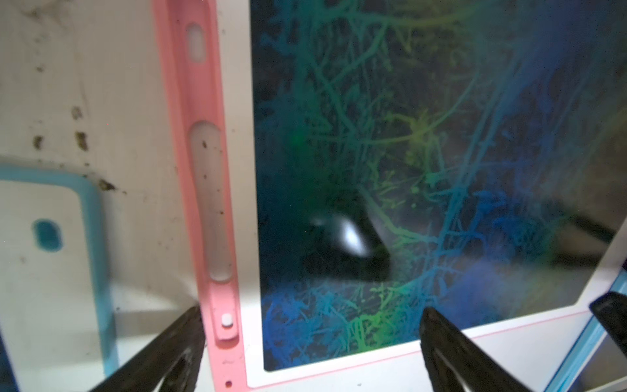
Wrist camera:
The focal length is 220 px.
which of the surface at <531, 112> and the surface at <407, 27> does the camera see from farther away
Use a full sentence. Ranking the surface at <531, 112> and the surface at <407, 27> by depth, the farther comes out as the surface at <531, 112>.
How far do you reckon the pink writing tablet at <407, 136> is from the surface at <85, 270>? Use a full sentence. The segment joining the pink writing tablet at <407, 136> and the surface at <85, 270> has a length of 12.4 cm.
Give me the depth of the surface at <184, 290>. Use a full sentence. The range from the camera to the surface at <184, 290> is 9.0 cm.
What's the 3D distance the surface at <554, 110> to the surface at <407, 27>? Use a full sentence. The segment joining the surface at <554, 110> and the surface at <407, 27> has a length of 8.3 cm.
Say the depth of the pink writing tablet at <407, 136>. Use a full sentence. The pink writing tablet at <407, 136> lies at roughly 8.7 cm from the camera.
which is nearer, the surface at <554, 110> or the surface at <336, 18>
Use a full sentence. Looking at the surface at <554, 110> and the surface at <336, 18>, the camera sits closer to the surface at <336, 18>.
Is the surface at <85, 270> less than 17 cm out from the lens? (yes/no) yes
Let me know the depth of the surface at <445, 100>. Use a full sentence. Seen from the camera, the surface at <445, 100> lies at a depth of 8.5 cm.
